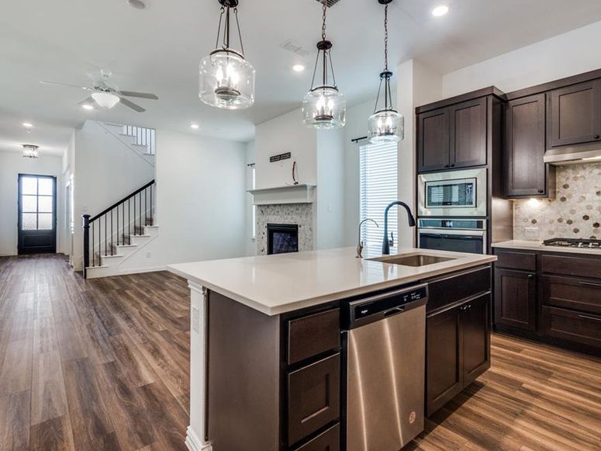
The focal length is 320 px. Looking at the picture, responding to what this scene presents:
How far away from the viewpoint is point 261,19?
9.62 feet

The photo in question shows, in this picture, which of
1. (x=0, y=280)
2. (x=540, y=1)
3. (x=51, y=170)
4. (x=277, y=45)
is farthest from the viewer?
(x=51, y=170)

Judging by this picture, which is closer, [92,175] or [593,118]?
[593,118]

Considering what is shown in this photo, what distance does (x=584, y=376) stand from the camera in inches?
93.4

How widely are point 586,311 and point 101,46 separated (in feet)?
17.5

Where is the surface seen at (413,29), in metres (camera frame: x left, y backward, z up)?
(-1.11, -3.06, 1.93)

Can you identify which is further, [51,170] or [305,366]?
[51,170]

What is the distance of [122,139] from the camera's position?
24.4 feet

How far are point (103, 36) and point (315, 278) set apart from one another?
136 inches

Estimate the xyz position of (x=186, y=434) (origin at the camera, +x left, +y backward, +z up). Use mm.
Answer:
(638, -1795, -1170)

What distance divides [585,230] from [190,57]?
462cm

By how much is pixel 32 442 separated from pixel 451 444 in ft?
7.45

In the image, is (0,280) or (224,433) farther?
(0,280)

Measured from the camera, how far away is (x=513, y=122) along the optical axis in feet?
10.7

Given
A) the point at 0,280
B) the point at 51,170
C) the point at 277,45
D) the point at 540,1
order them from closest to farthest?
1. the point at 540,1
2. the point at 277,45
3. the point at 0,280
4. the point at 51,170

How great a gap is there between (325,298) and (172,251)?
21.8ft

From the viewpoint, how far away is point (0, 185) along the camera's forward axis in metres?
9.26

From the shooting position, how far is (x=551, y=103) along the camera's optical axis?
3.00 metres

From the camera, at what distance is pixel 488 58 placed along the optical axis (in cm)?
364

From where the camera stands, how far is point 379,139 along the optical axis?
2728 mm

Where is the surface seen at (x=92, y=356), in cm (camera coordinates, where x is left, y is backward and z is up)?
(181, -280, -114)

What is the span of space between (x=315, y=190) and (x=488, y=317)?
11.3 ft

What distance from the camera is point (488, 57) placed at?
3.63 m
